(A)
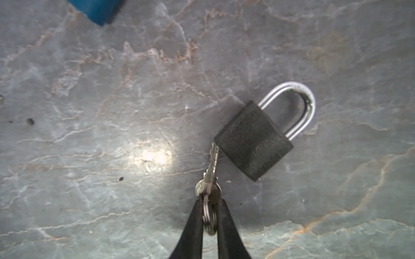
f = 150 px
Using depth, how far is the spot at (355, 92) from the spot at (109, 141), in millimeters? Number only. 142
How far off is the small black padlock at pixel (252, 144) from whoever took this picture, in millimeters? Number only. 74
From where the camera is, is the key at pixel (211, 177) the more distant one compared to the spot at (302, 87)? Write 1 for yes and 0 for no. 1
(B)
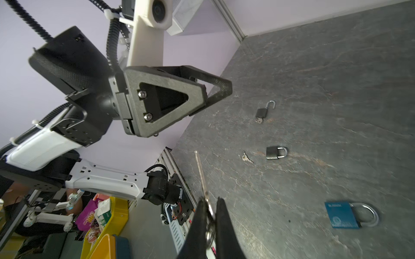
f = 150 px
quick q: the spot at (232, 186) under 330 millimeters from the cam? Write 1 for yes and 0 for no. 0
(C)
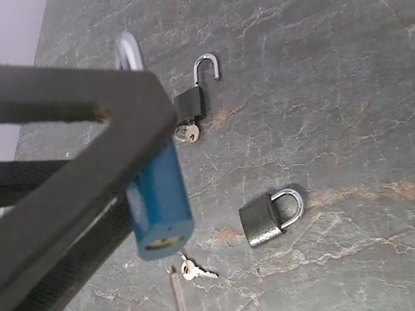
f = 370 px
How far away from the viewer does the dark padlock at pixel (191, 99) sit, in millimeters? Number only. 356
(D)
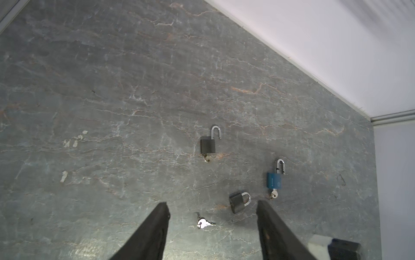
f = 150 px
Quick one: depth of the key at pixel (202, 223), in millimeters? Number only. 294
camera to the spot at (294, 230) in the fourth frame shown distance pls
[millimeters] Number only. 378
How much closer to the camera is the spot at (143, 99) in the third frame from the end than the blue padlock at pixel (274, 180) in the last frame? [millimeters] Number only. 221
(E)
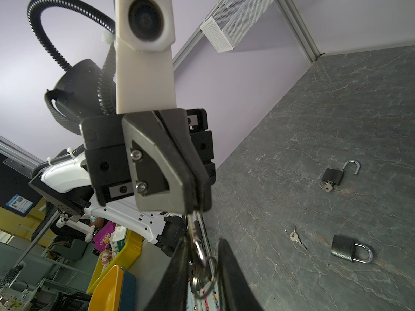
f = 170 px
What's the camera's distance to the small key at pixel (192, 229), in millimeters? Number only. 94
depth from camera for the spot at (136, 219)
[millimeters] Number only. 446
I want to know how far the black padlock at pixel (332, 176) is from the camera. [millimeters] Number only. 375
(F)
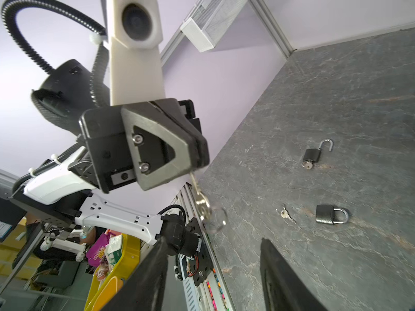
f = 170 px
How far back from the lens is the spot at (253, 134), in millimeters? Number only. 636
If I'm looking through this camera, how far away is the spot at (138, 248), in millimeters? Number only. 850
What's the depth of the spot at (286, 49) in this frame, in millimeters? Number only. 738
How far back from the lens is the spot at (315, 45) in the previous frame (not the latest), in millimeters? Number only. 686
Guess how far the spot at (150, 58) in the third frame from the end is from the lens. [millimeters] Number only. 314
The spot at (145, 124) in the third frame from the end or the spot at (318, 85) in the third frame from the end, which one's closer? spot at (145, 124) in the third frame from the end
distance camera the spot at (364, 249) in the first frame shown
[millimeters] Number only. 102
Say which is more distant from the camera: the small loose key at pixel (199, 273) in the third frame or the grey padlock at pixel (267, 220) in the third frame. small loose key
